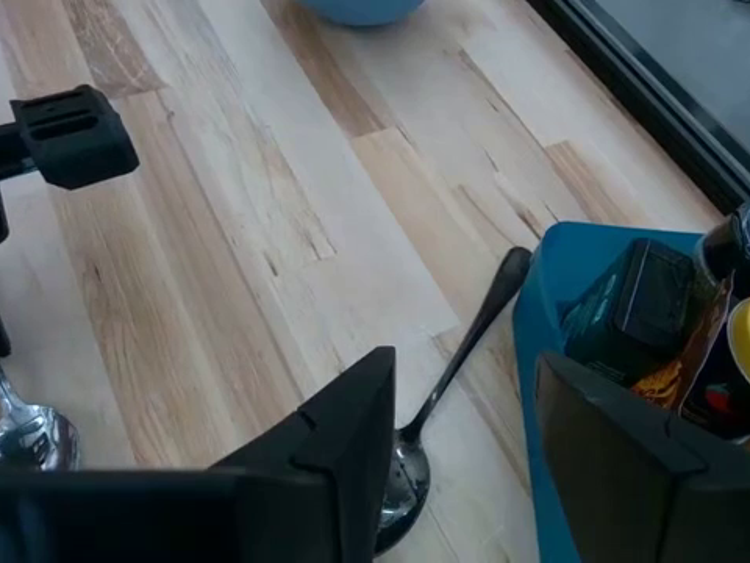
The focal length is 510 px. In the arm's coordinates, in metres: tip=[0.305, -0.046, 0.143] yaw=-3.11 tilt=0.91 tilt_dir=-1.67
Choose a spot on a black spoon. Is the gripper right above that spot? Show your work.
Black spoon: at (408, 485)
Spot straight below the gripper: (388, 490)
Offset right in the picture ~ 0.007 m
Offset up in the picture ~ 0.000 m
Picture right, in the arm's axes = (cos(yaw), sin(yaw)) = (cos(-3.11), sin(-3.11)) = (-1.000, -0.032)
Picture up, in the arm's axes = (-sin(yaw), cos(yaw)) = (0.032, -1.000)
Move = offset right * picture right + offset up * picture up = 0.007 * (-1.000, -0.032) + 0.000 * (0.032, -1.000) = (-0.007, 0.000) m
New position = tip + move = (0.305, -0.046) + (-0.007, 0.000) = (0.298, -0.046) m
Length of the move = sqrt((-0.007)**2 + 0.000**2) = 0.007 m
Lined up (within 0.02 m)? 0.007 < 0.02, so yes
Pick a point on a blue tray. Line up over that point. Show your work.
Blue tray: at (582, 247)
Spot straight below the gripper: (388, 490)
Offset right in the picture ~ 0.091 m
Offset up in the picture ~ 0.112 m
Picture right, in the arm's axes = (cos(yaw), sin(yaw)) = (cos(-3.11), sin(-3.11)) = (-1.000, -0.032)
Picture up, in the arm's axes = (-sin(yaw), cos(yaw)) = (0.032, -1.000)
Move = offset right * picture right + offset up * picture up = 0.091 * (-1.000, -0.032) + 0.112 * (0.032, -1.000) = (-0.087, -0.115) m
New position = tip + move = (0.305, -0.046) + (-0.087, -0.115) = (0.218, -0.161) m
Length of the move = sqrt((-0.087)**2 + (-0.115)**2) = 0.144 m
Lined up to begin with (within 0.02 m)? 0.144 >= 0.02, so no
